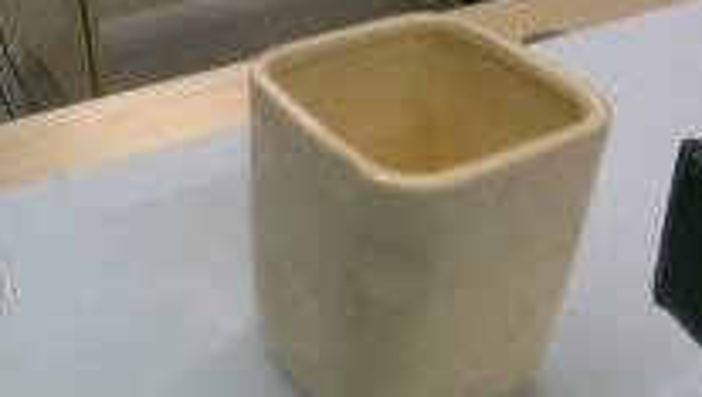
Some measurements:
For this image, determine the depth of point x=632, y=341. Give it in inches.
Answer: approx. 11.4 inches
Relative to point x=612, y=371, how far back does point x=100, y=117 sit, in inches?
Answer: approx. 5.8 inches
Point x=188, y=35 is further than point x=100, y=378 by how much, in inches?
Answer: approx. 56.5 inches
How far back from the lens is point x=690, y=269, in inches?
Answer: approx. 3.6 inches
From point x=327, y=395, how far is point x=100, y=117, in inches?
Answer: approx. 10.3 inches
what is distance of point x=327, y=395 to the camera
Give it in inches.
Answer: approx. 9.2 inches
Could you tell me how far apart point x=632, y=341 and point x=690, y=269 really are, in inches?
Answer: approx. 8.3 inches
